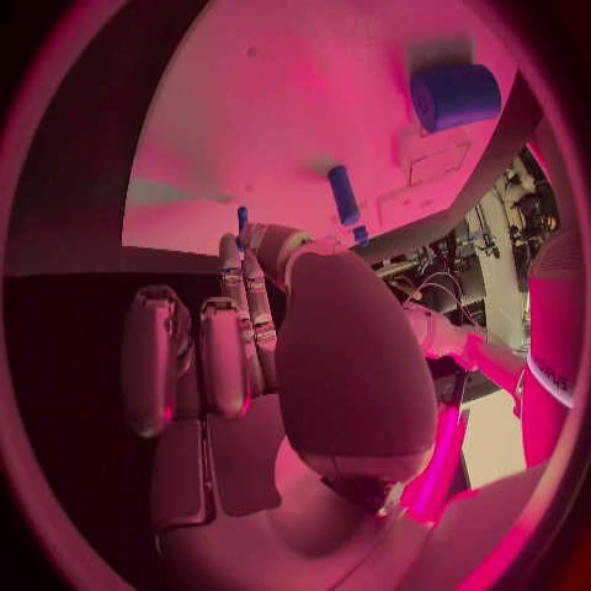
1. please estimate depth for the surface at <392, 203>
187 mm
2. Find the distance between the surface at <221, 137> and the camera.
72 mm
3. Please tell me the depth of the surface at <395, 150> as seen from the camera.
108 mm
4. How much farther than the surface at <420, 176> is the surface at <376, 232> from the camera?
177 mm
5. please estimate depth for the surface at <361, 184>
153 mm
